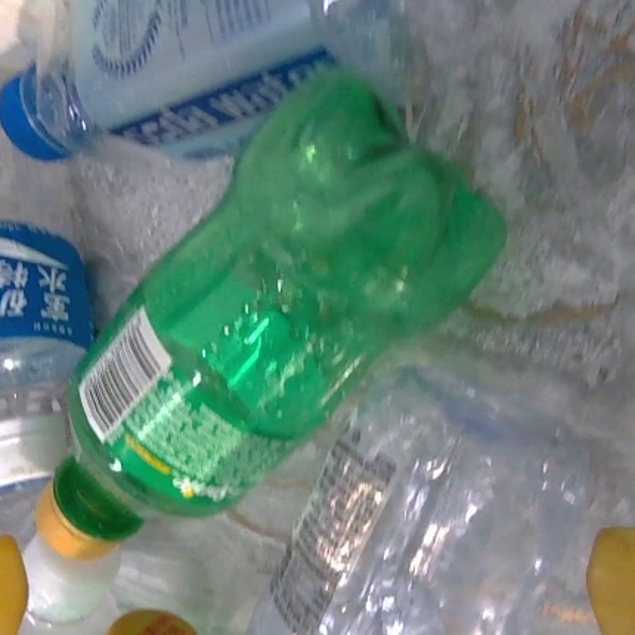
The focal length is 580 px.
If the camera may only move in a straight line, which of the blue cap @ column 22, row 127 or the green bottle @ column 347, row 238 is the shorter trip to bump?
[1] the blue cap
[2] the green bottle
[2]
To approach the blue cap @ column 22, row 127 from its side facing away from the gripper, should you come in from the left or right, in the camera's view?
[1] right
[2] left
[2]
Which direction should the green bottle @ column 347, row 238 be nudged, right or left, to bring it sideways toward the blue cap @ column 22, row 127 in the picture?
[1] left
[2] right
[1]
If the blue cap @ column 22, row 127 were perfectly sharp in this shot, would any blur on the green bottle @ column 347, row 238 come from it being in front of the focus or behind the focus?
[1] behind the focus
[2] in front of the focus
[2]
